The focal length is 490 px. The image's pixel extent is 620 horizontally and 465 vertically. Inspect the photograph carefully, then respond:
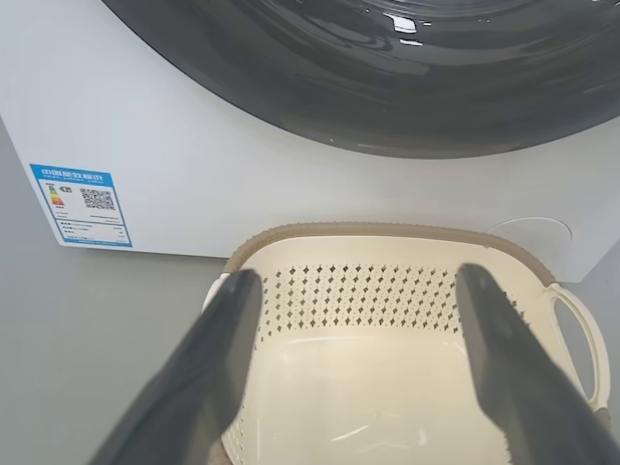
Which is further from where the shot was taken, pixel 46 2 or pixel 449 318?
pixel 449 318

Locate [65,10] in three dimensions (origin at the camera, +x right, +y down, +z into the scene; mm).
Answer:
(-154, -141, 317)

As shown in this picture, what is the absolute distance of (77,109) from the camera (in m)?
0.380

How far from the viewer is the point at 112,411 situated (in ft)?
1.441

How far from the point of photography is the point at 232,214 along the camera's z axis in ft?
1.522

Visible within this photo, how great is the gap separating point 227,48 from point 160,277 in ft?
0.966

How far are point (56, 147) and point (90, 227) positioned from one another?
0.102m

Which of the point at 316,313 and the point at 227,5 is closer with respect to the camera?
the point at 227,5

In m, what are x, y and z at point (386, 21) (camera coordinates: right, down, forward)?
(0.047, -0.132, 0.294)

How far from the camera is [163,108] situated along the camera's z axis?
374mm

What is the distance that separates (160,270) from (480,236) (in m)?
0.324

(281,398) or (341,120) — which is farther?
(281,398)

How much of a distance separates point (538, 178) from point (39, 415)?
462 millimetres

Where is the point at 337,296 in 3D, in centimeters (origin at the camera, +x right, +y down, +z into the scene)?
(2.6, 6.0, 46.7)

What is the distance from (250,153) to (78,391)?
250 millimetres

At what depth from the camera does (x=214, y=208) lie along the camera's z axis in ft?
1.510

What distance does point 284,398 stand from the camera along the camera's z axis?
0.453 meters

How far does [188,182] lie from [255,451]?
22.9cm

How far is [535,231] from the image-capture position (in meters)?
0.470

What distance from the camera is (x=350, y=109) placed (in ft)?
1.049

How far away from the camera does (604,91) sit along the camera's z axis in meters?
0.288
